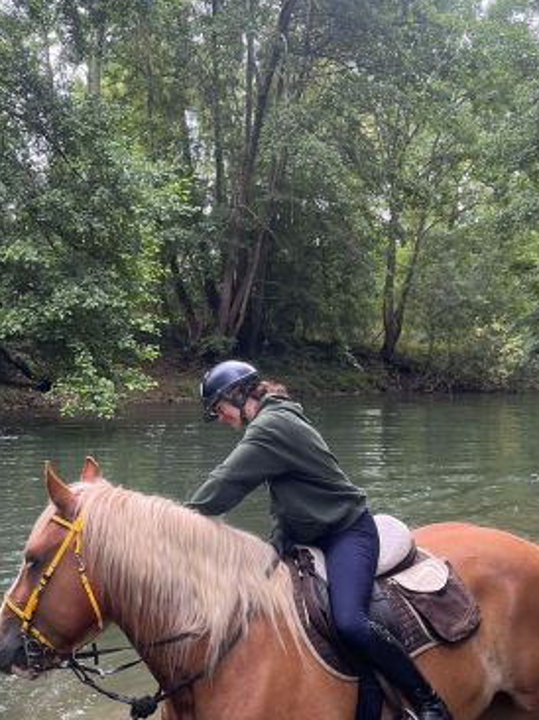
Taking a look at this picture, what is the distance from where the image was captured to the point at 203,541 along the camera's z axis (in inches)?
181

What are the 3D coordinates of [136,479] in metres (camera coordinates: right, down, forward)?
(-2.24, 2.01, 14.45)

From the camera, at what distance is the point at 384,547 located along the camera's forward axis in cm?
499

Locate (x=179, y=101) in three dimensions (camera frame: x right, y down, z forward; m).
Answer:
(-3.65, -10.44, 35.25)

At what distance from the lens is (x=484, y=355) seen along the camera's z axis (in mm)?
42593

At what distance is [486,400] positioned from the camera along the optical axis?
37.8 m

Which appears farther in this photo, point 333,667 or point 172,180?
point 172,180

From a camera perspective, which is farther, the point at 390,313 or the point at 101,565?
the point at 390,313

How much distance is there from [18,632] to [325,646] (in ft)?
5.30

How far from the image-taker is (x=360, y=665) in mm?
4680

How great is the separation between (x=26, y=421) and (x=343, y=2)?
19.8 meters

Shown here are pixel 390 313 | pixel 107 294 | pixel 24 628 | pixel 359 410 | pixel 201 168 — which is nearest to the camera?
pixel 24 628

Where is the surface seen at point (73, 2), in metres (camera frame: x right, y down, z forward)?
(-4.77, -8.66, 21.09)

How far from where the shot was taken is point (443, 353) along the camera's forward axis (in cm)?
4285

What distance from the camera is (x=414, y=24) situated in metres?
32.2

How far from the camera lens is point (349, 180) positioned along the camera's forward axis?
35401mm

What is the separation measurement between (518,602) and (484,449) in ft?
48.9

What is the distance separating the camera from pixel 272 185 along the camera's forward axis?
34683 millimetres

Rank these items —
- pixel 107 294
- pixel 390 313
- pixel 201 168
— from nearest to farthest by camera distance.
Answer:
pixel 107 294 → pixel 201 168 → pixel 390 313

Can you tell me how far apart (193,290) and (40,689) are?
3220 centimetres

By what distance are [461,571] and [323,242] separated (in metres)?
32.9

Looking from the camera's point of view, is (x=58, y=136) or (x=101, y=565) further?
(x=58, y=136)

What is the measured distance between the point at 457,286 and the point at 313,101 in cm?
1260
